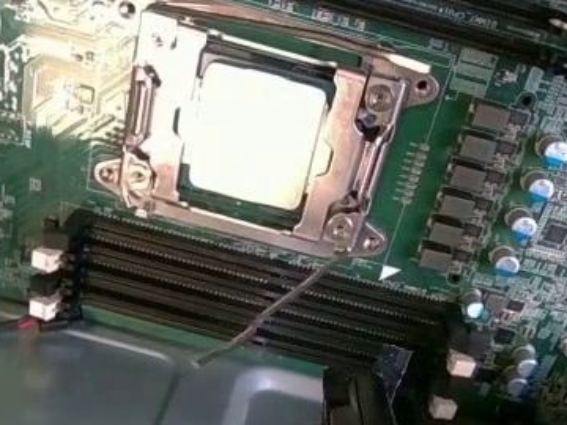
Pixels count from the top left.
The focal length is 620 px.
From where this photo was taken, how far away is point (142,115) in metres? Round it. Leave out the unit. 0.20
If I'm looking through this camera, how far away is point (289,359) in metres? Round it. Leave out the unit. 0.24
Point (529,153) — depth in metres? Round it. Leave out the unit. 0.20
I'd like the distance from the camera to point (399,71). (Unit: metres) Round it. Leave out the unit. 0.19
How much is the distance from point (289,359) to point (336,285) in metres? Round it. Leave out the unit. 0.04
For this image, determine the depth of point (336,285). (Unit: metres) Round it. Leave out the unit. 0.22
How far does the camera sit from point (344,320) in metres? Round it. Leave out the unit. 0.23
